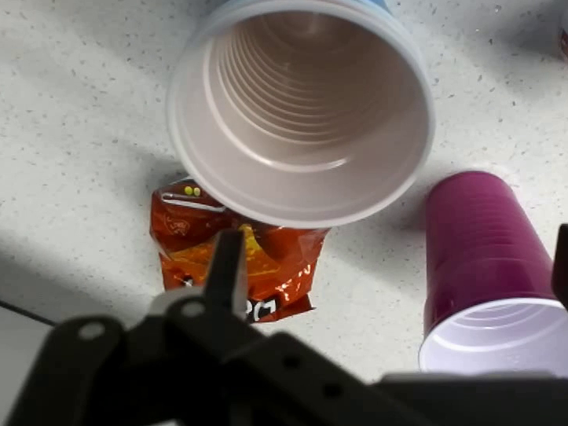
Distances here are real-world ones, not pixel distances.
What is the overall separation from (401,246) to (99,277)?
0.234m

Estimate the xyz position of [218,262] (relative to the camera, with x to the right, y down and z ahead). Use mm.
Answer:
(-15, 12, 138)

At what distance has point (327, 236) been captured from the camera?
406 mm

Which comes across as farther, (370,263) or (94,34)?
(370,263)

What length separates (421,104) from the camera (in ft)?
0.628

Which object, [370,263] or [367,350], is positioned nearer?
[370,263]

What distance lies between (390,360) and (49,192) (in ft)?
0.998

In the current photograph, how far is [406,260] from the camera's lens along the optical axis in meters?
0.415

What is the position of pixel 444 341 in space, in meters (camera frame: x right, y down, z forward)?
(0.083, 0.067, 0.301)

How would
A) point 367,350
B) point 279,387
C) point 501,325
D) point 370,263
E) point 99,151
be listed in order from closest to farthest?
point 279,387, point 501,325, point 99,151, point 370,263, point 367,350

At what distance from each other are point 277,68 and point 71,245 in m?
0.244

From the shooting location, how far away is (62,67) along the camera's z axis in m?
0.334

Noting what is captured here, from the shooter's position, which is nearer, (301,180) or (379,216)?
(301,180)

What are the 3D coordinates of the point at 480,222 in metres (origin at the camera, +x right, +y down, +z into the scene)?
(0.108, 0.005, 0.317)

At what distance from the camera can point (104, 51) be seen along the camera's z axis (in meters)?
0.325

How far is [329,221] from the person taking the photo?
22.2 cm

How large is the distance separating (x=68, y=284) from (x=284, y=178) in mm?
296

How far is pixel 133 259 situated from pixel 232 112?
0.791ft

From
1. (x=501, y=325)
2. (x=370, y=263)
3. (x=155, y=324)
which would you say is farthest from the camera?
(x=370, y=263)

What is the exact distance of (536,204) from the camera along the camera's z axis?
0.371 metres

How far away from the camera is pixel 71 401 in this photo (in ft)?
0.300

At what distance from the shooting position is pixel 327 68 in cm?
27.5

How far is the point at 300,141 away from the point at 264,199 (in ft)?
0.101
